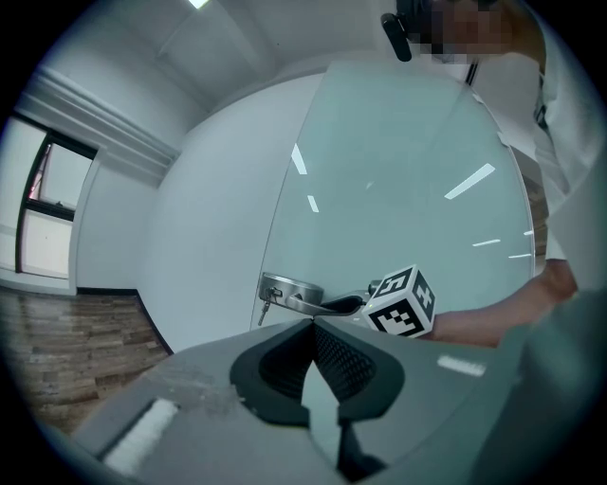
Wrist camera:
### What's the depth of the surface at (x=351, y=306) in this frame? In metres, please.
approx. 0.264 metres

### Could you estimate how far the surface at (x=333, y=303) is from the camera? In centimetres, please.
approx. 27.8 centimetres

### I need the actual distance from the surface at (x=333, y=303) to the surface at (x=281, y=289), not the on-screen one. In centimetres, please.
approx. 13.6 centimetres

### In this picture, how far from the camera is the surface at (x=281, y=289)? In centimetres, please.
approx. 34.6 centimetres

